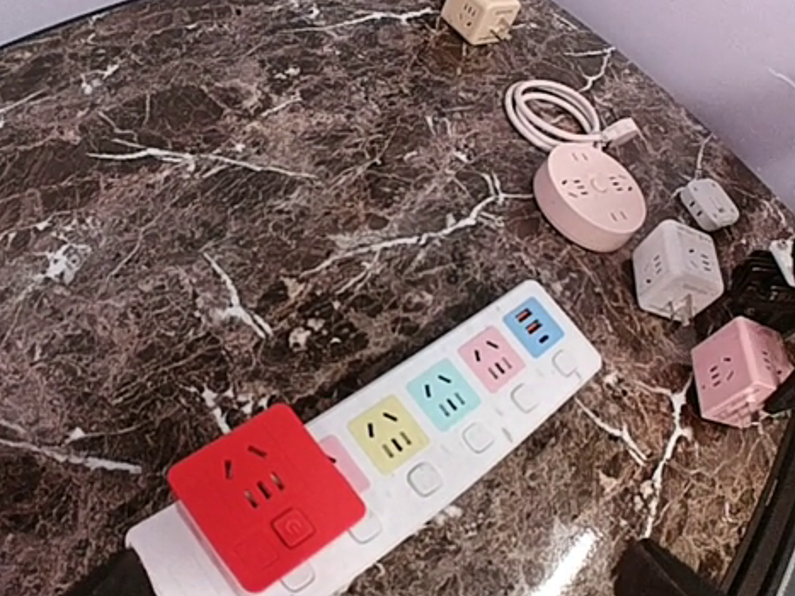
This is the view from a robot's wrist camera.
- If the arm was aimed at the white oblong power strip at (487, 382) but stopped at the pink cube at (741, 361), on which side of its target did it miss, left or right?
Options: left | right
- right
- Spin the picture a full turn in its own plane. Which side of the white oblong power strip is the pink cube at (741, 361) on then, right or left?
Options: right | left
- right
